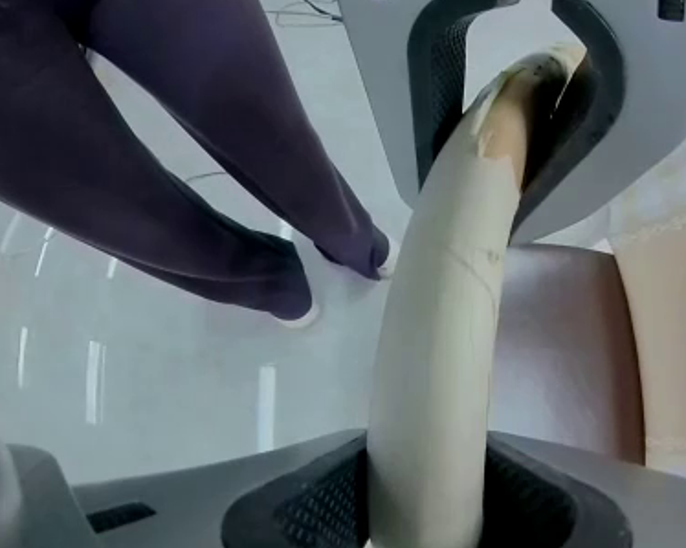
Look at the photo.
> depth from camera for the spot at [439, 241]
8.0 centimeters.
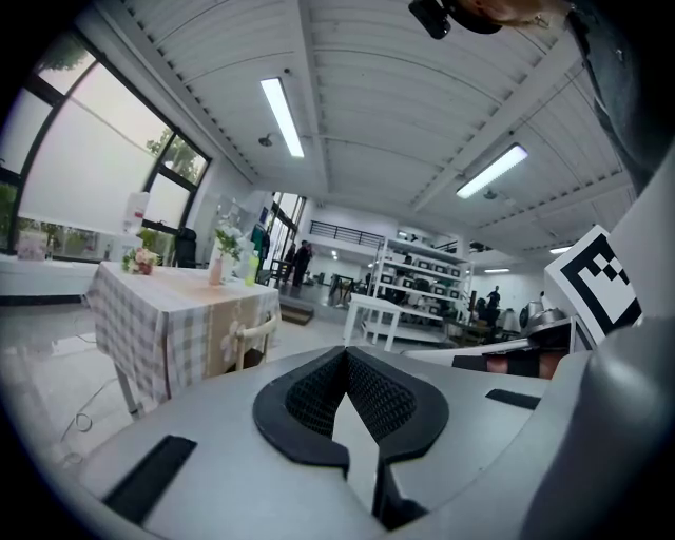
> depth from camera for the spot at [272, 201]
410.4 centimeters.
